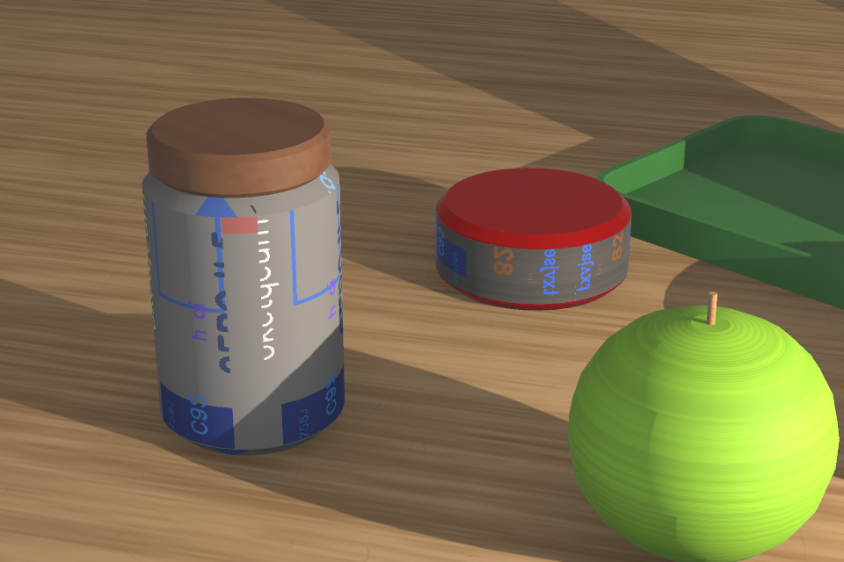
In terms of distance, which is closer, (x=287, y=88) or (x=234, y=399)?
(x=234, y=399)

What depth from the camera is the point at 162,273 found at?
541 millimetres

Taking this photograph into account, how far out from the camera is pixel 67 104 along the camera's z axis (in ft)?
3.011

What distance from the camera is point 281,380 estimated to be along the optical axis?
54.8cm

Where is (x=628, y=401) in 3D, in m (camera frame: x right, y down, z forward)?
(0.061, 0.036, 0.473)

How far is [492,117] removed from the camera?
0.896m

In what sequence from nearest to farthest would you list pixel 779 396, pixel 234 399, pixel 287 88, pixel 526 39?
pixel 779 396 → pixel 234 399 → pixel 287 88 → pixel 526 39

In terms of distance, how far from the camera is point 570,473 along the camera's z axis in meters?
0.553

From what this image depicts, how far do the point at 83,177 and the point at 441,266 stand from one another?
0.736 ft

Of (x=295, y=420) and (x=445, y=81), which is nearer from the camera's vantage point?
(x=295, y=420)

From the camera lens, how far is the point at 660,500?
0.469 m

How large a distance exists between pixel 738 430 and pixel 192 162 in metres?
0.194

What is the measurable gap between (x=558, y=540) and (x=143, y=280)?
261mm

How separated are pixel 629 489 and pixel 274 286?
140 mm

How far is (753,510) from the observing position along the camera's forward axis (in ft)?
1.529

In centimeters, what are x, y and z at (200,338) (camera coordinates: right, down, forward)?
(-7.6, 2.0, 54.1)

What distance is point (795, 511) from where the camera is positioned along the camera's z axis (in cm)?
47.5
